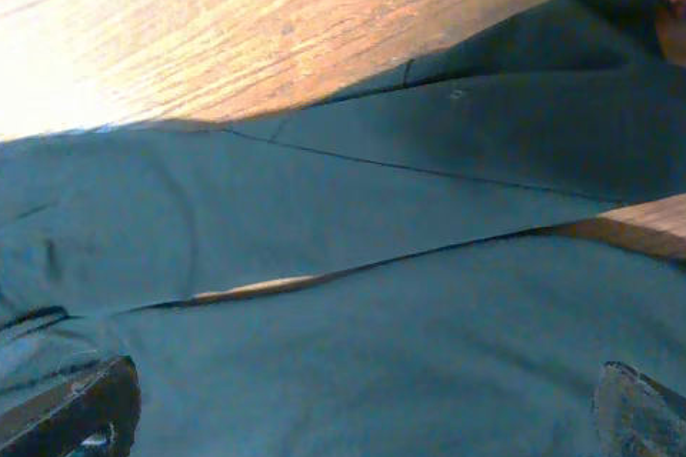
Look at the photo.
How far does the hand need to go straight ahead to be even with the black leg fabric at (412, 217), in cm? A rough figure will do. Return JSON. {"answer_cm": 13}
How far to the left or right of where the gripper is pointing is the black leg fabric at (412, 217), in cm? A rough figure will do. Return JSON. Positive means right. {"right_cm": 2}
